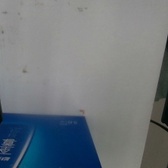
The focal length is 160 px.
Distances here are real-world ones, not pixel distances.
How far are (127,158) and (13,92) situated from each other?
28.7 cm

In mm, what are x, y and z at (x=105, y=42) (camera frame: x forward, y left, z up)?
(301, -38, 74)

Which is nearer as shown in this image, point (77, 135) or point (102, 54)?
point (77, 135)

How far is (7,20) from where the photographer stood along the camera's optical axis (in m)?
0.263

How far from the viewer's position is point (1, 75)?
28.6 cm

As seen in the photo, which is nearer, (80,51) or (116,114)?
(80,51)

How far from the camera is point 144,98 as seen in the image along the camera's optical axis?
13.54 inches

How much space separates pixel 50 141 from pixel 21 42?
0.563 feet

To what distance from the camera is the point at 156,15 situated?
0.992ft

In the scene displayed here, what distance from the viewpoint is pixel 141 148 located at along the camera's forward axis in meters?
0.379

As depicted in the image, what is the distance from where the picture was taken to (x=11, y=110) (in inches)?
12.11

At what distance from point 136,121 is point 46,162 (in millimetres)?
222

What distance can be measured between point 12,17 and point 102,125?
0.876ft

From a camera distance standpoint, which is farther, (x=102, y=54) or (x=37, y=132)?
(x=102, y=54)

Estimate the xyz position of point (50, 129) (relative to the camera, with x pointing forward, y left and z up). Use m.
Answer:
(0.271, 0.057, -0.075)

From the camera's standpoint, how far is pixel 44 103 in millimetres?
314

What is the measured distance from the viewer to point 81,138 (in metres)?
0.256
